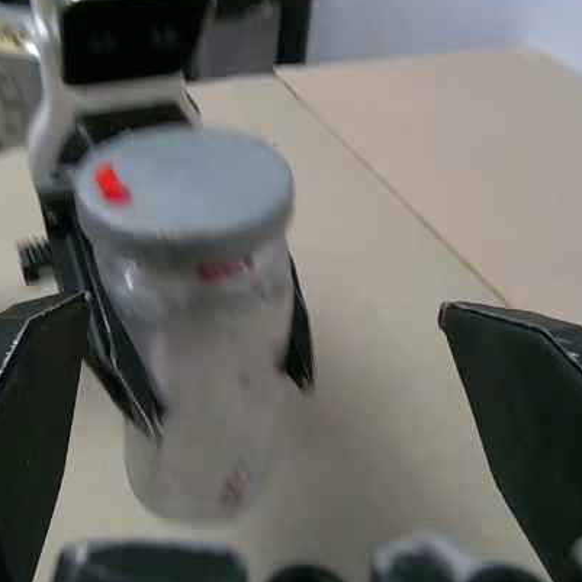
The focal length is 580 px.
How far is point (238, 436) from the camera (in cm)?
14.7
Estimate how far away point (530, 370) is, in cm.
7.8
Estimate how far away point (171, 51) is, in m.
0.173
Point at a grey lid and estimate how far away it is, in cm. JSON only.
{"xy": [208, 193], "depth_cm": 12.0}
